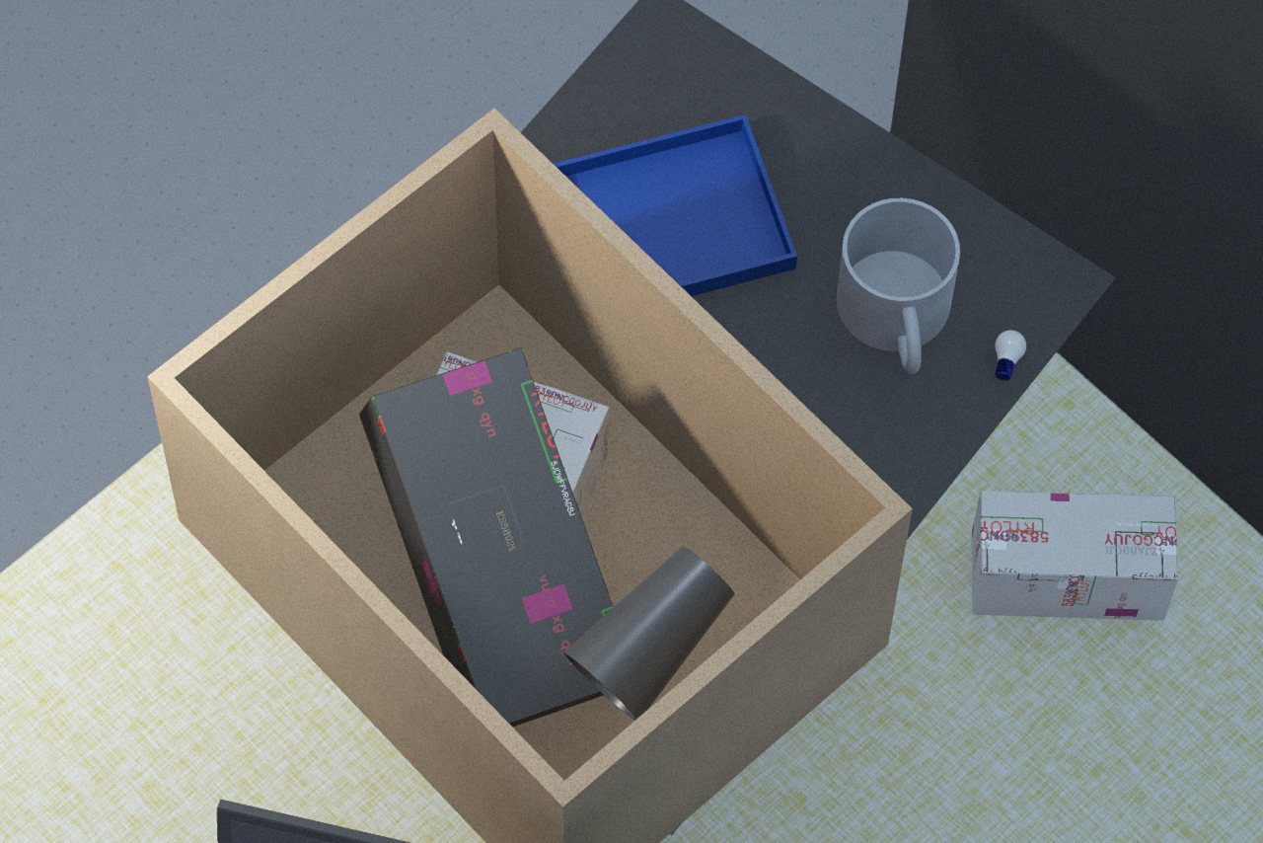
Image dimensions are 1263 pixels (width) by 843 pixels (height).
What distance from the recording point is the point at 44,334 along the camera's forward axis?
11.566 feet

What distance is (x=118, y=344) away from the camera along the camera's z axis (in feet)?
11.55

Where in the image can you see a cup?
[651, 632]

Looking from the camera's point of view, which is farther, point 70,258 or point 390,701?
point 70,258

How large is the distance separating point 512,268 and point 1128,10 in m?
0.56

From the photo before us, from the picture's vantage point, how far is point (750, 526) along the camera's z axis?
2.73 meters

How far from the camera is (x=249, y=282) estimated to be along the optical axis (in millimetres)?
3551

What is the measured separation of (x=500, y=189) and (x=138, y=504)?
0.34m

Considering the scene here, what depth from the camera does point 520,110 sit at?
3635mm

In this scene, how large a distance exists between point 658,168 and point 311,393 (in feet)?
1.07

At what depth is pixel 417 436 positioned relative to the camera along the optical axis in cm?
261.1

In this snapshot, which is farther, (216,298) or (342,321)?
(216,298)

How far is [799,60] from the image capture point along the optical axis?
3662 mm

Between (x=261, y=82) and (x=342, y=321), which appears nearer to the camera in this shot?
(x=342, y=321)

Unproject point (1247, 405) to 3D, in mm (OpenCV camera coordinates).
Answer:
(514, -14, 3279)

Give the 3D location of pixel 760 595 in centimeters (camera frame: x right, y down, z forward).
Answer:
(8.9, 12.0, 271.5)

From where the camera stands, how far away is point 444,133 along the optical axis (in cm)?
362.2

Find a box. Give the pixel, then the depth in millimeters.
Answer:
[1074,555], 2657 millimeters

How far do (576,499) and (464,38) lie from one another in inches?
41.92
